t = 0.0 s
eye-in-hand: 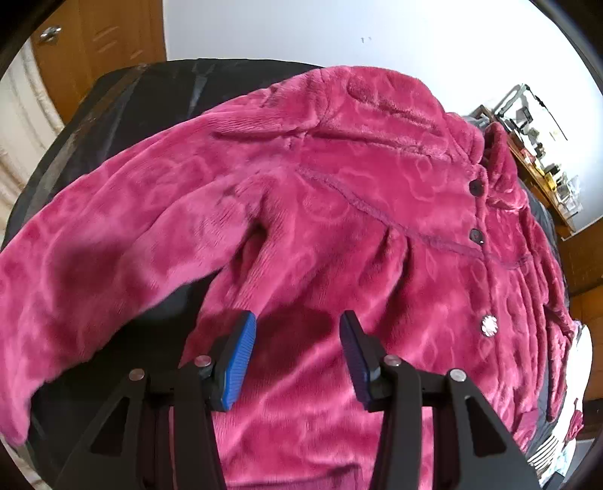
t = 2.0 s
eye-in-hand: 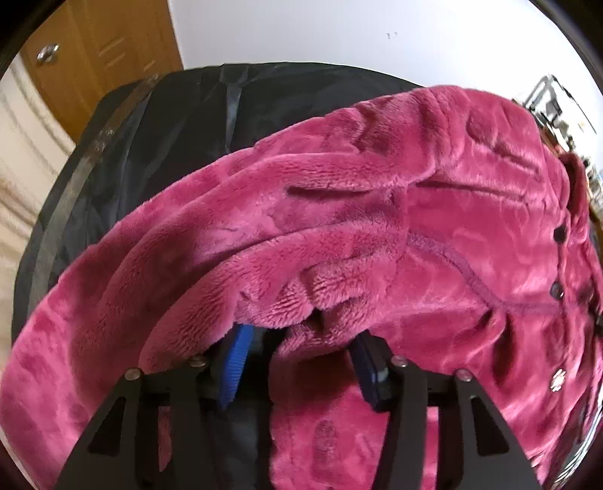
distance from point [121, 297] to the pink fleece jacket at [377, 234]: 11.8cm.
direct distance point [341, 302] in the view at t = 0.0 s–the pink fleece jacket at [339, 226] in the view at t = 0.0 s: 5.6cm.
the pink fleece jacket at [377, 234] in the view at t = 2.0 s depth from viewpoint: 9.5cm.
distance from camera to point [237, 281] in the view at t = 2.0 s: 8.0cm.
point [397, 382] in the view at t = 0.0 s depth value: 6.7cm.
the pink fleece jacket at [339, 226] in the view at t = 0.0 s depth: 17.1cm.
